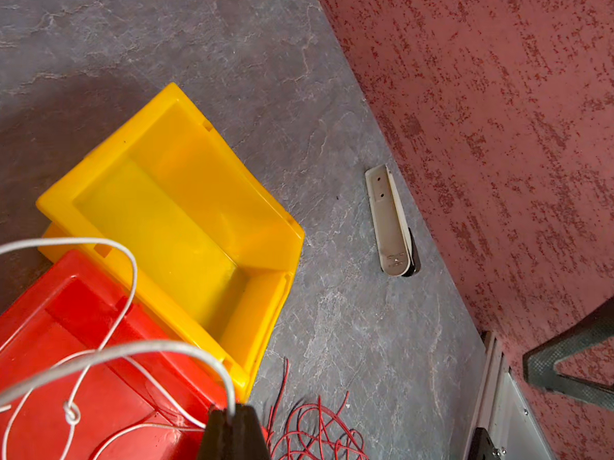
[request] Is distance camera to point (103, 415) smaller than 80 mm? Answer yes or no.
[reply] no
[request] Looking at this photo, what's the depth of point (296, 315)?
[reply] 357 mm or so.
[request] How far does the camera sit from point (163, 415)?
[reply] Approximately 220 mm.
[request] From this vantage point, how far off is point (586, 216)?
[reply] It's 624 mm away.
[request] From where this photo was taken, how far away is point (221, 98)?
[reply] Approximately 364 mm.
[request] Depth of point (287, 184) from the viewer?
[reply] Maybe 409 mm.
[request] Is point (280, 80) nearer than 900 mm to the camera or not? Answer yes or no.
[reply] yes
